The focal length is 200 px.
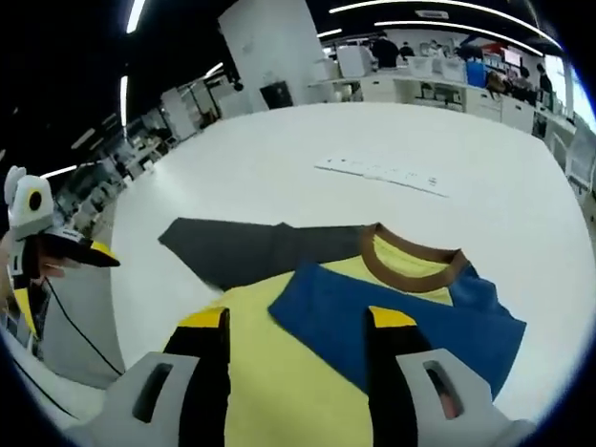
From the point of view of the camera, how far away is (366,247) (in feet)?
0.808

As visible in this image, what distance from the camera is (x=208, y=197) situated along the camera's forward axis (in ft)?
1.620

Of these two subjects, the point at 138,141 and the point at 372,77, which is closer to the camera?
the point at 372,77

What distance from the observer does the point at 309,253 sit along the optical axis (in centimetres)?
26.9

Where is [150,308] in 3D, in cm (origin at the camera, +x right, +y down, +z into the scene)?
(-26.5, 15.3, 27.0)

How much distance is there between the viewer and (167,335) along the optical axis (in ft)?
0.731

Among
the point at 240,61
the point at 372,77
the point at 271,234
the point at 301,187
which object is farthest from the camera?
the point at 240,61

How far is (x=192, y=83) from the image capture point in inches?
162.12

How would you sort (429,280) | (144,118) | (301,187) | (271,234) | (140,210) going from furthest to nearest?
(144,118), (140,210), (301,187), (271,234), (429,280)

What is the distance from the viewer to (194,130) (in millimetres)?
4850

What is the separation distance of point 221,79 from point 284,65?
3108 millimetres

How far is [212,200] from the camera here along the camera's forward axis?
47.6 centimetres

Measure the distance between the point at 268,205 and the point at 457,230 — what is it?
1.061 ft

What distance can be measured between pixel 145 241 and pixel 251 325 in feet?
1.441

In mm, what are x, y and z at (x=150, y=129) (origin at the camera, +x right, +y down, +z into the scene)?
(-3978, -2532, 3952)

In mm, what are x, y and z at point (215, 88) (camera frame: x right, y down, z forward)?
(-2252, -3689, 4297)

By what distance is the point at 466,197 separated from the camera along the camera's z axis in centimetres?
25.0

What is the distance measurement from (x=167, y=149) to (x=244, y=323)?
19.002 ft

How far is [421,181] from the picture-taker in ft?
1.011

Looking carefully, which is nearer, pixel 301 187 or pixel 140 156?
pixel 301 187

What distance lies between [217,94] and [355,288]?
6034 millimetres

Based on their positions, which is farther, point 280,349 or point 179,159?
point 179,159

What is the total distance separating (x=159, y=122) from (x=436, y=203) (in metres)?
6.155
